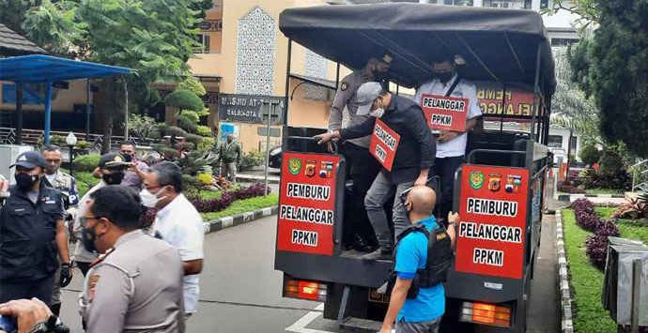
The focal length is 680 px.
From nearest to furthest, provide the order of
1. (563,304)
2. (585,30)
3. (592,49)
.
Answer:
(563,304) < (592,49) < (585,30)

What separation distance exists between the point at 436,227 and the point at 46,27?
60.7 feet

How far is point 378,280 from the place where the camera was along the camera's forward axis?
206 inches

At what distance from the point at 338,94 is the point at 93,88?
26931 millimetres

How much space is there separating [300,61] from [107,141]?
10.5m

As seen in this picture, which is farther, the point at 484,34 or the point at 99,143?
the point at 99,143

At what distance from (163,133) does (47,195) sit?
34.3ft

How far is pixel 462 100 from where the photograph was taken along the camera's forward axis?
19.4 feet

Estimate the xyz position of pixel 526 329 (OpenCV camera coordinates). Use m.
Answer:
(2.00, 1.61, 6.72)

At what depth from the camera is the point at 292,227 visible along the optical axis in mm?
5516

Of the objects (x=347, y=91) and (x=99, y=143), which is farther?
(x=99, y=143)

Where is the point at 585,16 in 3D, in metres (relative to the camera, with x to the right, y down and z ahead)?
(4.99, -2.87, 12.98)

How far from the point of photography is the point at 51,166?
5.91 m

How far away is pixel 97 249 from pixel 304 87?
27282mm

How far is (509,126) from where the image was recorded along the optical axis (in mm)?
9602

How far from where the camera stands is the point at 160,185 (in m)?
4.06

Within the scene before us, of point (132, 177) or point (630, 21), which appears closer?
point (132, 177)

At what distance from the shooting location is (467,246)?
16.2 ft

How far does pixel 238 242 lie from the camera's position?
451 inches

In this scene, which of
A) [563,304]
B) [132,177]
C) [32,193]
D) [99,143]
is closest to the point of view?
[32,193]

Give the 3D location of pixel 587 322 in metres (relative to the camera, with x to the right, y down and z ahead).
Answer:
(2.49, 1.47, 6.43)

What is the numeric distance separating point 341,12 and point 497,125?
5.06 m

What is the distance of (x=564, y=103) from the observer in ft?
95.0
